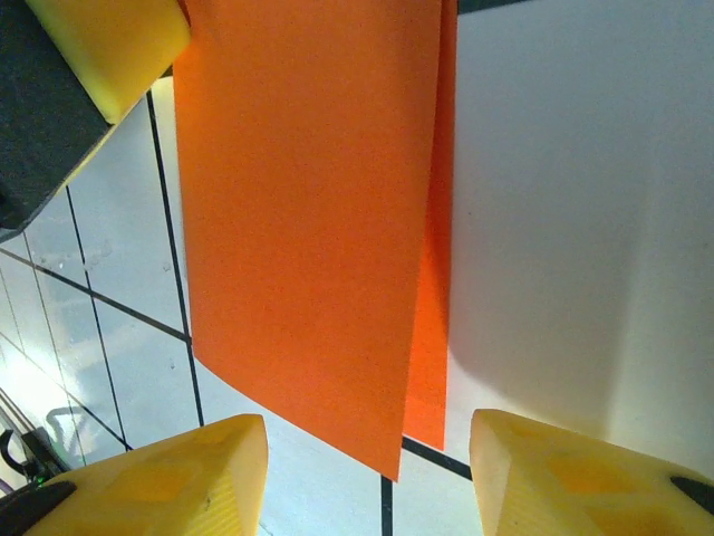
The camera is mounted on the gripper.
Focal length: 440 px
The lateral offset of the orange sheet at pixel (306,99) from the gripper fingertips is 0.015 m left.
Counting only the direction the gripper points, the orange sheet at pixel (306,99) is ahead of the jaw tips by 0.048 m.
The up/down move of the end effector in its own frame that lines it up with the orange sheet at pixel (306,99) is 0.062 m up.
